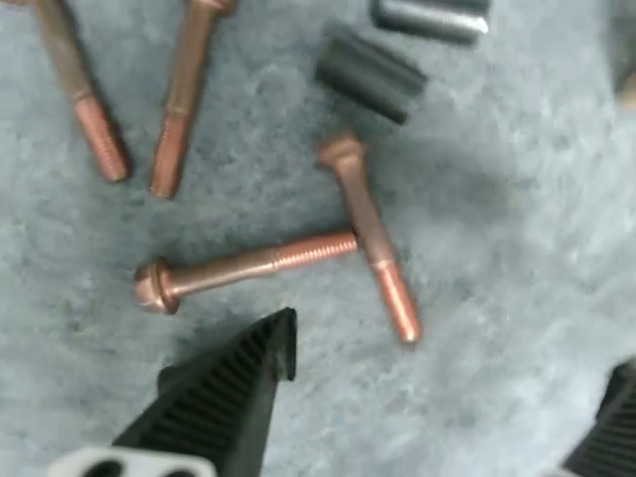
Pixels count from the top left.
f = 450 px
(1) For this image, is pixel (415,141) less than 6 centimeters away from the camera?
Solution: No
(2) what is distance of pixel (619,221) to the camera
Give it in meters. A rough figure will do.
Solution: The depth is 0.16 meters.
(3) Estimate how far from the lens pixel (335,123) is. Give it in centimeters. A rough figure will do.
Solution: 16 centimeters from the camera.
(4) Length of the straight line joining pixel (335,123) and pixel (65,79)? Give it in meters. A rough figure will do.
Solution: roughly 0.09 meters
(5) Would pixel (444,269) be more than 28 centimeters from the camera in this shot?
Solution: No
